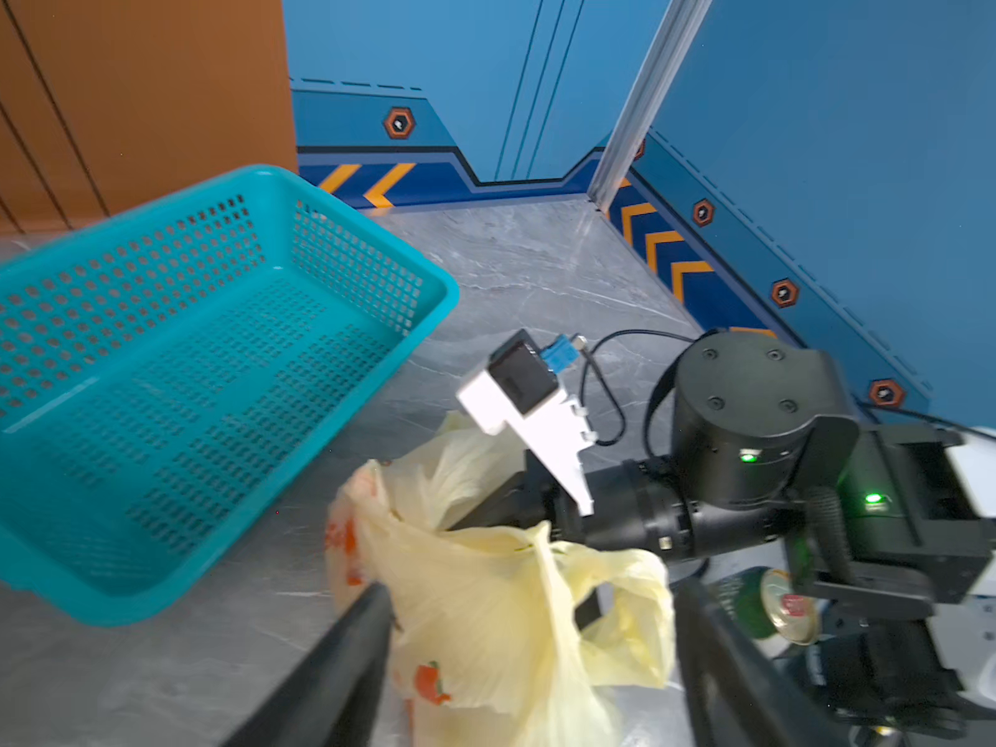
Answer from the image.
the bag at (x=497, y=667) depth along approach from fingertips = 5.0 cm
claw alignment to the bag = left by 1.8 cm; down by 11.3 cm
